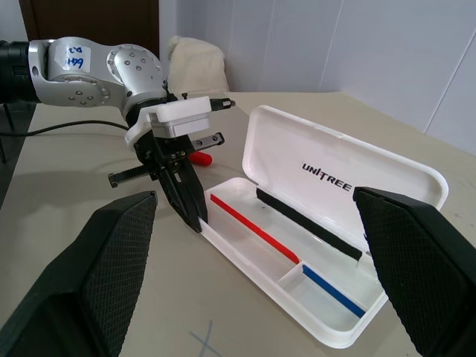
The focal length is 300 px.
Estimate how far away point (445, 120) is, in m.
0.652
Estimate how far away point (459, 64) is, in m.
0.614
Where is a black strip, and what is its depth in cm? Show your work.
Pixel: (273, 202)
Edges: (257, 192), (360, 257)
Size in pixels = sqrt((360 - 257)^2 + (257 - 192)^2) = 122 px
Real size ≈ 14.1 cm
Depth = focal length * real size / size in pixels = 300 * 14.1 / 122 = 34.7 cm
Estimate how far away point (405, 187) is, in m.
0.239
